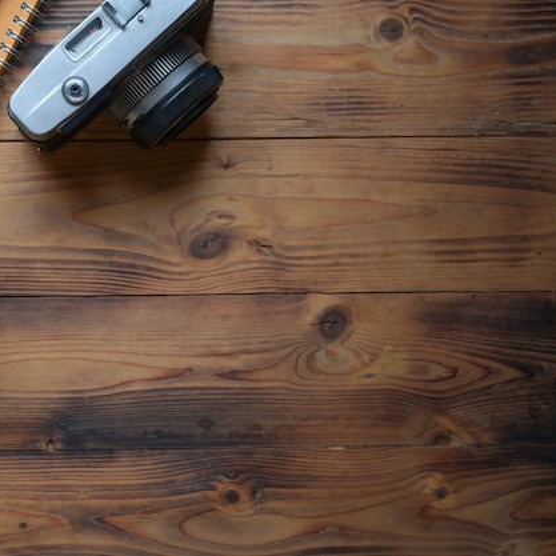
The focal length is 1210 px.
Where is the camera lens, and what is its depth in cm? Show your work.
Position in the image: (167, 94)
Endpoints: (128, 131), (206, 58)
Size in pixels = sqrt((206 - 128)**2 + (131 - 58)**2) = 107 px
True size ~ 5.7 cm
Depth = focal length * true size / size in pixels = 1210 * 5.7 / 107 = 64.5 cm
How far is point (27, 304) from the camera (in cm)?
69.5
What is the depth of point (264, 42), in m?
0.69
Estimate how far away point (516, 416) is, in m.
0.70
